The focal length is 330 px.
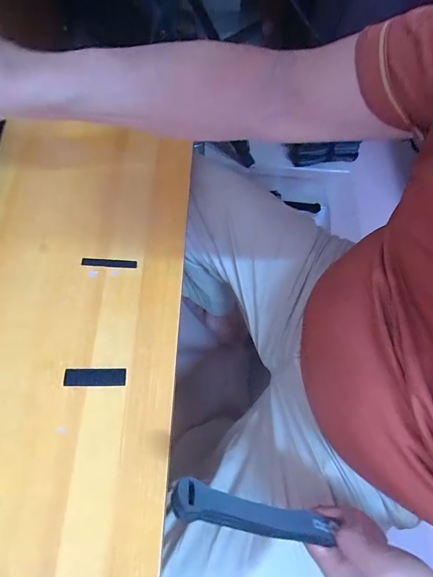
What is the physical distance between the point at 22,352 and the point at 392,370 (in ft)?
1.281

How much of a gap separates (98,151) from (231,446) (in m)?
0.473

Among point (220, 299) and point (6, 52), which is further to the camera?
point (220, 299)

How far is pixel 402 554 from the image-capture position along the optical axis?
0.278 meters

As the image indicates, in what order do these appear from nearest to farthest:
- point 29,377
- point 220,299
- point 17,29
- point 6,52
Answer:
1. point 6,52
2. point 29,377
3. point 220,299
4. point 17,29

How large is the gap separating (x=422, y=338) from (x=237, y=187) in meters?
0.375

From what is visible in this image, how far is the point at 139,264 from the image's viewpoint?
0.427 m

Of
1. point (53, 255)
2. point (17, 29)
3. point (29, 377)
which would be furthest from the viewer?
point (17, 29)

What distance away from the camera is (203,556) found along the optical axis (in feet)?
1.178

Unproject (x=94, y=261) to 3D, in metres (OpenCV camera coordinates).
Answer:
(-0.157, -0.035, 0.425)

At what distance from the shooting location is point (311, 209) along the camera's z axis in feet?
3.488

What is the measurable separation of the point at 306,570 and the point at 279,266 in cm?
37.3

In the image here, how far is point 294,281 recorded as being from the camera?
50.1cm

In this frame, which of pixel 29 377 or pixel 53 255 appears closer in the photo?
pixel 29 377

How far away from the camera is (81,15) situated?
2.655 ft

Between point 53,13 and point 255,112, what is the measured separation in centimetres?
79.9

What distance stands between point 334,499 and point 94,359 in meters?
0.325

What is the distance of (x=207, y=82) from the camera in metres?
0.292

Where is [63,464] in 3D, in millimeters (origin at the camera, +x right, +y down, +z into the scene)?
(-159, 184, 343)

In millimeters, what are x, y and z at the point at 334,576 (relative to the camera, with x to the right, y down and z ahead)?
(100, 244, 280)

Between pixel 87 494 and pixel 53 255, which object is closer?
pixel 87 494

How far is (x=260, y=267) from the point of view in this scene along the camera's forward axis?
52.1 centimetres

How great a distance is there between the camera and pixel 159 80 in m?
0.272
